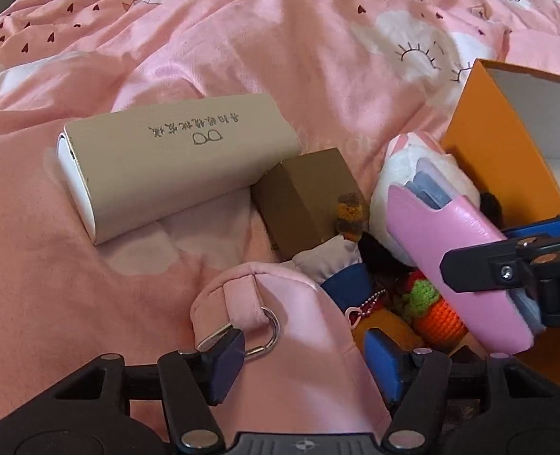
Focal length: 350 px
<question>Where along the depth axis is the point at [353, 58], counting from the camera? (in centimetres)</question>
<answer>30.9 centimetres</answer>
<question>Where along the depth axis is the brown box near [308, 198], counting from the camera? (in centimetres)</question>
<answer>21.8 centimetres</answer>
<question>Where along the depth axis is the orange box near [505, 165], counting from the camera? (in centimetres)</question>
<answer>20.1 centimetres</answer>
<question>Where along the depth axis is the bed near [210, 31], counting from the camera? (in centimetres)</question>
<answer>27.5 centimetres</answer>
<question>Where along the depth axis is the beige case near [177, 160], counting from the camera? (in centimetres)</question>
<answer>18.0 centimetres</answer>
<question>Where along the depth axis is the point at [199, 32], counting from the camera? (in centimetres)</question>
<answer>27.6 centimetres</answer>
